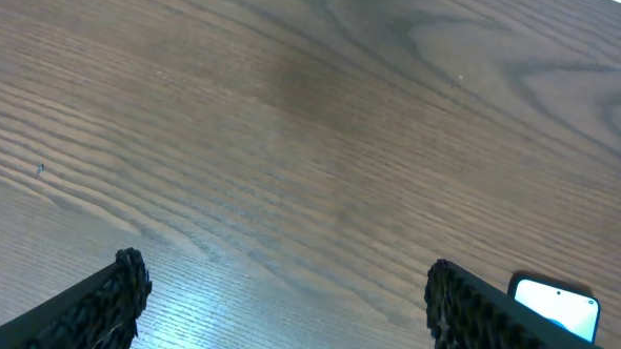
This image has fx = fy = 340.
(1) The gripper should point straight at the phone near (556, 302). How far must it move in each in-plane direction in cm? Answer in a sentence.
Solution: The sideways and vertical offset from the gripper's axis to the phone near (556, 302) is 22.8 centimeters to the right and 16.2 centimeters down.
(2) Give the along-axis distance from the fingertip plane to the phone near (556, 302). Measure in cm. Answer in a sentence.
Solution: The fingertips would draw level with the phone near (556, 302) after a forward move of 13.4 centimeters.
